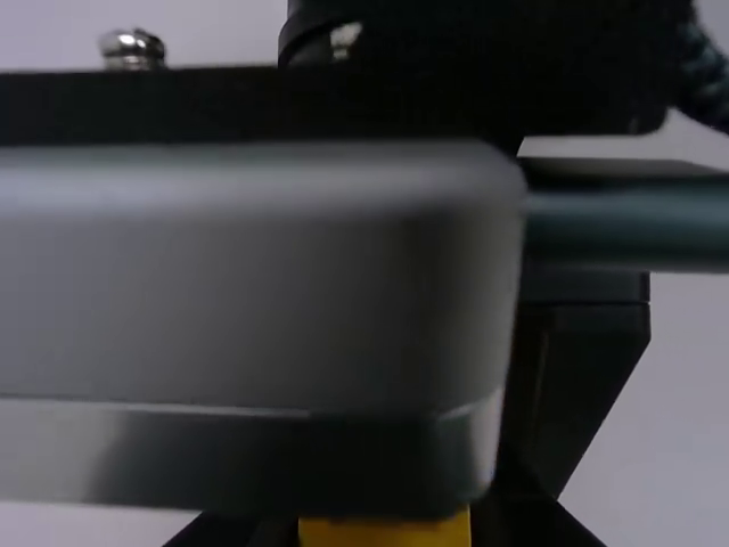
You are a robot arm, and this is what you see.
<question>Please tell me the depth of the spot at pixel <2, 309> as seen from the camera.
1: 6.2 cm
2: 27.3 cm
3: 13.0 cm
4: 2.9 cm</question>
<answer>4</answer>
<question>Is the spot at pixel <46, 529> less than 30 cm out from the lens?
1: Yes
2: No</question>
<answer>1</answer>
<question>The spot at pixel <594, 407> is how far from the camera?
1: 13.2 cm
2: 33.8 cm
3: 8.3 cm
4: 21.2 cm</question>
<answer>3</answer>
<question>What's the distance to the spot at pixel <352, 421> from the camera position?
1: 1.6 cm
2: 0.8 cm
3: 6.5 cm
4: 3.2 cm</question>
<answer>4</answer>
